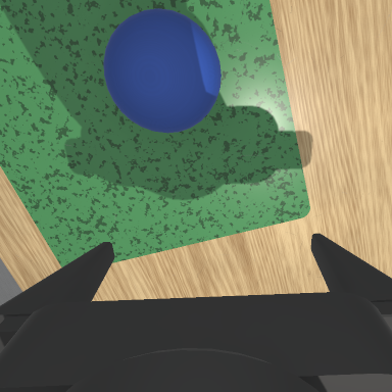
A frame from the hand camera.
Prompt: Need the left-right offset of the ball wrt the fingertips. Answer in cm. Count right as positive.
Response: -2.4

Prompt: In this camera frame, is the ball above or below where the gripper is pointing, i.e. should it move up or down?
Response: up

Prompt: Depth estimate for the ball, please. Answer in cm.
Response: 14.4

